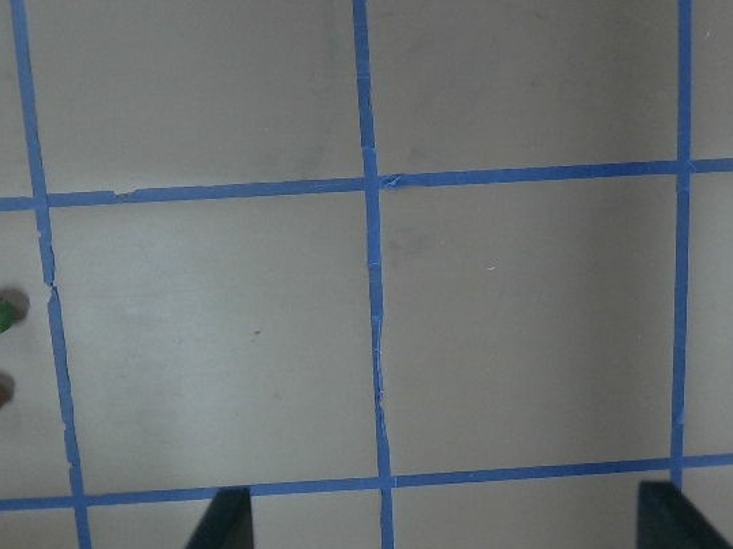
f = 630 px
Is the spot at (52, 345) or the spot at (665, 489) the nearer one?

the spot at (665, 489)

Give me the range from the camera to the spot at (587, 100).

about 0.460 m

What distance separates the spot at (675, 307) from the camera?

about 0.484 m

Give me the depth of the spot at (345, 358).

about 0.494 m

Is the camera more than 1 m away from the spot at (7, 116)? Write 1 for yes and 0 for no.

0

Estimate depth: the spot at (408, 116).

about 0.463 m

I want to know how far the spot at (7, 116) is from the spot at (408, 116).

about 0.289 m

